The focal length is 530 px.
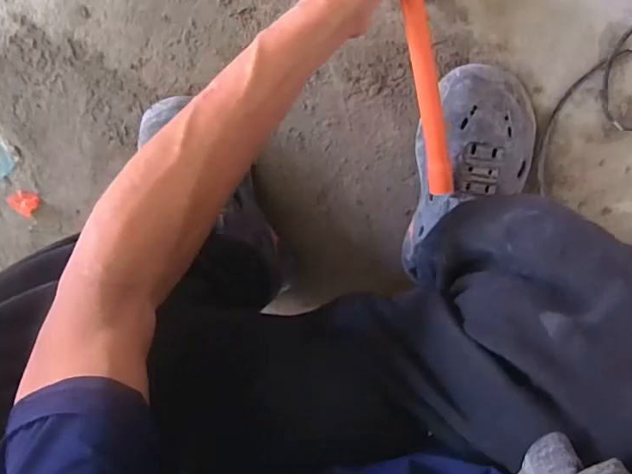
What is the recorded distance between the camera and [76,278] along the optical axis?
292mm

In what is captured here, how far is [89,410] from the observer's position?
22.7cm

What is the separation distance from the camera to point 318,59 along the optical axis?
34.1cm

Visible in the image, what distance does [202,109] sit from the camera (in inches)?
12.64

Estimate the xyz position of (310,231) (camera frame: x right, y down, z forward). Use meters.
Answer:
(-0.006, -0.007, 0.640)

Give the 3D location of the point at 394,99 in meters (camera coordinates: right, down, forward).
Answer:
(0.080, -0.139, 0.521)

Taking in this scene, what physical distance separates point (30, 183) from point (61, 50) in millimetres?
209

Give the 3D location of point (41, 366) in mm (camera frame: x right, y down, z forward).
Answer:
(-154, 77, 263)

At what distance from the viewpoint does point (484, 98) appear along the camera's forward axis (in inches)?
18.62

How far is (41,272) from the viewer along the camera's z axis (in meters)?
0.370

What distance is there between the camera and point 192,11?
1.618 feet

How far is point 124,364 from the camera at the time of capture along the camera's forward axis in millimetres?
257

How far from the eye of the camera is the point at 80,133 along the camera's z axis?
59.0cm
